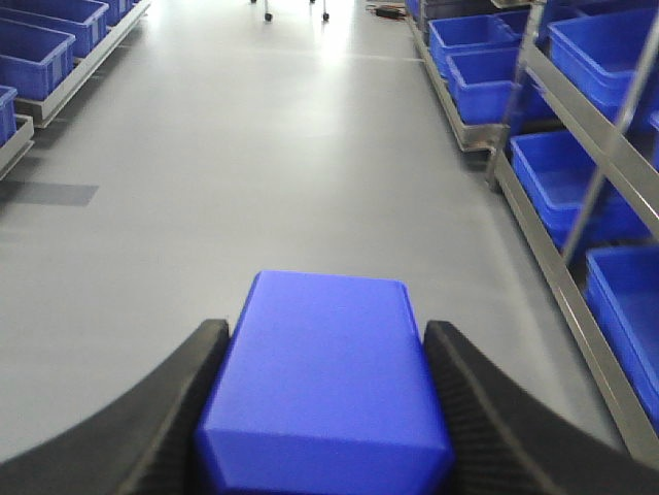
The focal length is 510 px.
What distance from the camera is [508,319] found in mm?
1500

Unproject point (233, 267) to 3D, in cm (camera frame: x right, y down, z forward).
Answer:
(-30.5, 11.8, 163.5)

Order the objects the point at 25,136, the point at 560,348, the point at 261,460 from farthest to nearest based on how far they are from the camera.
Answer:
the point at 25,136 → the point at 560,348 → the point at 261,460

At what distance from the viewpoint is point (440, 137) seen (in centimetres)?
241.0

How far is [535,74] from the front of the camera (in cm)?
167.0

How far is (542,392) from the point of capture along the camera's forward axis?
130.2cm

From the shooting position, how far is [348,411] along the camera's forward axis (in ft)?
0.324

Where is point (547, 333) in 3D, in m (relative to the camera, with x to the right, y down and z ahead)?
(0.622, 0.293, 1.461)

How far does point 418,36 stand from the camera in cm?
299.5

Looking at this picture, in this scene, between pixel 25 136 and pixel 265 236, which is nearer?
pixel 265 236

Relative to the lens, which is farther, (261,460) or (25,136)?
(25,136)

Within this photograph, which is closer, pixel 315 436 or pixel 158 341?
pixel 315 436

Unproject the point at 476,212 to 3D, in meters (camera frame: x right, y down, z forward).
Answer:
(0.558, -0.067, 1.931)

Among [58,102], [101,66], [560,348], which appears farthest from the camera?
[101,66]

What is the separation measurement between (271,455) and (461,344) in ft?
0.164

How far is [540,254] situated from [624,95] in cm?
51.3

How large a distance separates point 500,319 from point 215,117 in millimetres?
1666

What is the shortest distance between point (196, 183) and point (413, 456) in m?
2.020

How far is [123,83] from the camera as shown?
2779 mm

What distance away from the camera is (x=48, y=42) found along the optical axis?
219.6 cm

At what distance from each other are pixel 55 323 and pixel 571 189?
166.8 centimetres

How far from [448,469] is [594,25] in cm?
179.0

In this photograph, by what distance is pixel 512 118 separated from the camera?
1895 millimetres
